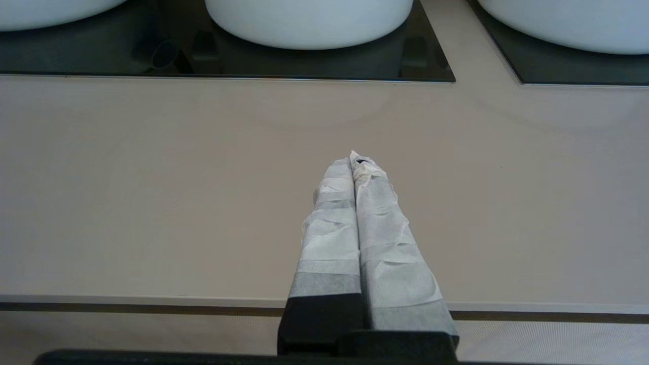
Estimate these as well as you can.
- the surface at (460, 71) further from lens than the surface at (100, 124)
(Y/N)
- Y
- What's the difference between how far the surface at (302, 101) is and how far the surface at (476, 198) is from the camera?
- About 3 inches
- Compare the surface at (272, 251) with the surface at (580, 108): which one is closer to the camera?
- The surface at (272, 251)
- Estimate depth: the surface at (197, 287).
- About 10 inches
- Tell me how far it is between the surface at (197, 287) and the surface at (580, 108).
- About 17 inches
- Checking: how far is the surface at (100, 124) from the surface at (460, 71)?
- About 17 inches
